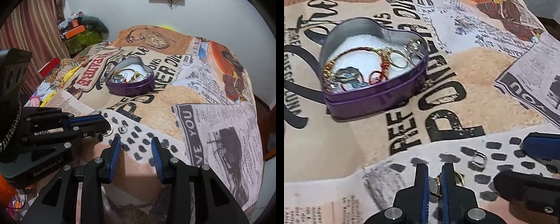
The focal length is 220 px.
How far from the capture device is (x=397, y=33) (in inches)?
8.12

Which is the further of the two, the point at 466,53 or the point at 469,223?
the point at 466,53

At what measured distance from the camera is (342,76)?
0.18 metres

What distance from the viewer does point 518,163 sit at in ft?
0.46

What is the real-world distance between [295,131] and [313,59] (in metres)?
0.08

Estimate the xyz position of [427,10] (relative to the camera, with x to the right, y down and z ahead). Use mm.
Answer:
(7, -160, 326)

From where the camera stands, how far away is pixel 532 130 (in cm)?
16.2

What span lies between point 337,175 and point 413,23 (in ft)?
0.70

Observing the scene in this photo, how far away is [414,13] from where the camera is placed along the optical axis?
305 mm

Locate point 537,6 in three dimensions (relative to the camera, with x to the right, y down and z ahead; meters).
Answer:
(1.041, -0.973, 1.681)

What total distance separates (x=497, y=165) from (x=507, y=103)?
6.0 cm

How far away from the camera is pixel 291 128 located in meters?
0.17

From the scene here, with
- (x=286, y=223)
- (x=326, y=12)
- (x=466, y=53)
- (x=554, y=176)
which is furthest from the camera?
(x=326, y=12)

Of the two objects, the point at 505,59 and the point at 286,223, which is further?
the point at 505,59

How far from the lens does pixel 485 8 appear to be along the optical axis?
1.613 ft

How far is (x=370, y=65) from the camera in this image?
0.19 metres

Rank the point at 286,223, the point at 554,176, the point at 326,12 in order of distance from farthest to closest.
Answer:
the point at 326,12
the point at 554,176
the point at 286,223

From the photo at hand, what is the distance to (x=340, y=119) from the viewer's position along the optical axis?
0.18 meters

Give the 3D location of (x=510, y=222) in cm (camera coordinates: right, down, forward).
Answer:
(5.0, 6.3, 10.9)

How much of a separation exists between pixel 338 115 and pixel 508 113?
139 mm

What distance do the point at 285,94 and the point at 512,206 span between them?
0.21 meters

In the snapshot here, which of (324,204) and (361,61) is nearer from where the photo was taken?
(324,204)

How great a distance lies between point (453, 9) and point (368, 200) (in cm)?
30.6
